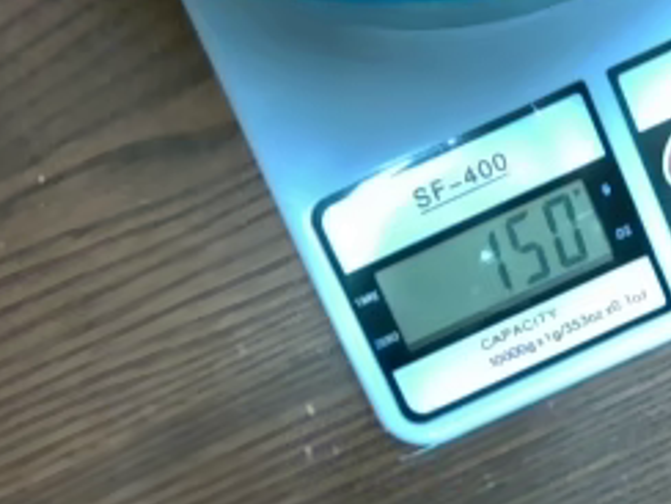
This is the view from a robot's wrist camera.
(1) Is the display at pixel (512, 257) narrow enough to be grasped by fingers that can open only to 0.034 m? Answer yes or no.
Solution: Yes
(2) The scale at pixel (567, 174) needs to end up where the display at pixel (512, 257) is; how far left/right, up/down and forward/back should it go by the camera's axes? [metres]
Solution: left 0.012, down 0.018, forward 0.002
